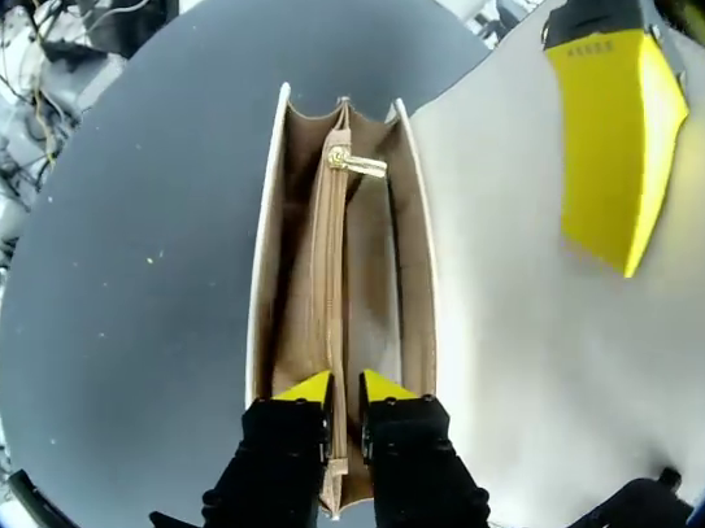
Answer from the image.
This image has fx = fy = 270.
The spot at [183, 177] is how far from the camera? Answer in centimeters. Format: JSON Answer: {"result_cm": 17.6}
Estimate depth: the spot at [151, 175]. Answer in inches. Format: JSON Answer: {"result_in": 6.5}
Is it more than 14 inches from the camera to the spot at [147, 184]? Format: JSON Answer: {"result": false}
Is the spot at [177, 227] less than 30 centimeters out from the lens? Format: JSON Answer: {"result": true}
